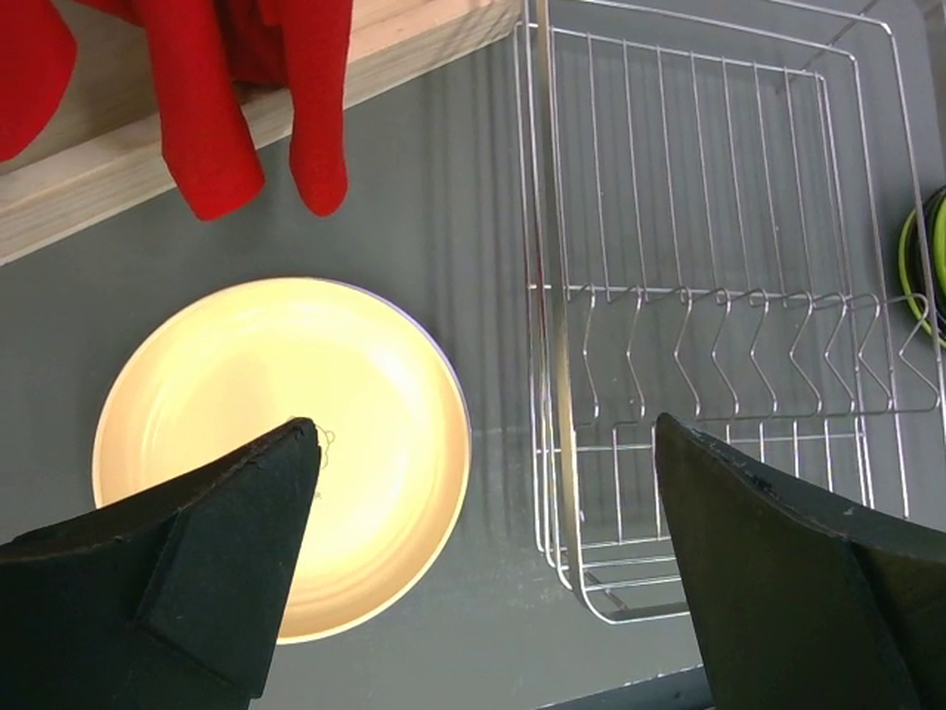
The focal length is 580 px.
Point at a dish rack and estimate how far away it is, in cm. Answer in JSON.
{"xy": [727, 170], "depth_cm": 47.4}
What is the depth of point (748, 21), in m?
0.501
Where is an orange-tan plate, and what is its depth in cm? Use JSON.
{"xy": [260, 354], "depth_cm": 34.3}
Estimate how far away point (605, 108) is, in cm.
44.8
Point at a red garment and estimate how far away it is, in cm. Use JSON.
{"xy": [204, 43], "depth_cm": 18.1}
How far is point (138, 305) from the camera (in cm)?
33.9
